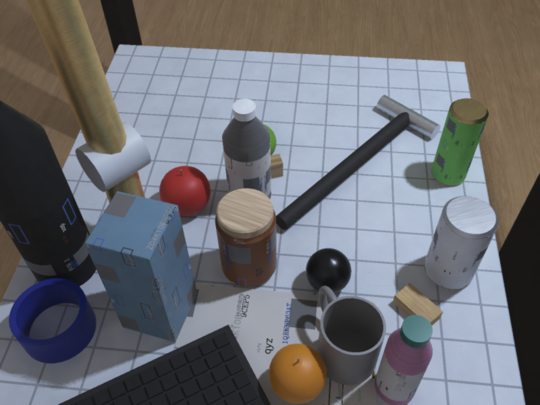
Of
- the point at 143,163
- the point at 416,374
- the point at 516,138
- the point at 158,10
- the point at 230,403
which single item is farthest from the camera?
the point at 158,10

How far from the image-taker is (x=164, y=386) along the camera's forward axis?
66.7 centimetres

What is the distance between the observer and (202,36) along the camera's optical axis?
222.9cm

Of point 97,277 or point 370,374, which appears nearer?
point 370,374

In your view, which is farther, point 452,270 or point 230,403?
point 452,270

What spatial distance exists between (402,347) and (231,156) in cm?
34.3

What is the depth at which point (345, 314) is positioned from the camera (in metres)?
0.693

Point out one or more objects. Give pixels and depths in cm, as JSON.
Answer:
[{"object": "can", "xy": [460, 241], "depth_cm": 68.3}, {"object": "jar", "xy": [246, 237], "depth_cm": 68.3}, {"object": "ball", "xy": [329, 269], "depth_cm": 72.0}, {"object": "mug", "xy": [349, 334], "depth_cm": 72.0}]

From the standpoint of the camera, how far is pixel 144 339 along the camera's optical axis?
0.725 meters

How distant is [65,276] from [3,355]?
119 mm

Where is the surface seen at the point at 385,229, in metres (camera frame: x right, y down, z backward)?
(0.166, 0.040, -0.830)

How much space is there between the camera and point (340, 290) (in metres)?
0.742

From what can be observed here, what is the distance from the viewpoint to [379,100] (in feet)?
3.201

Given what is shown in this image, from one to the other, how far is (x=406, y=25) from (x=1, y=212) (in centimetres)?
194.6

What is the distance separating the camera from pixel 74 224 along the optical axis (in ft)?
2.333

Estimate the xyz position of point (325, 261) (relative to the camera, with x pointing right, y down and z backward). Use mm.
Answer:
(69, 75, -725)

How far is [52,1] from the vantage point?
545mm

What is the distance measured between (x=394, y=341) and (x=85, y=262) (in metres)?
0.414
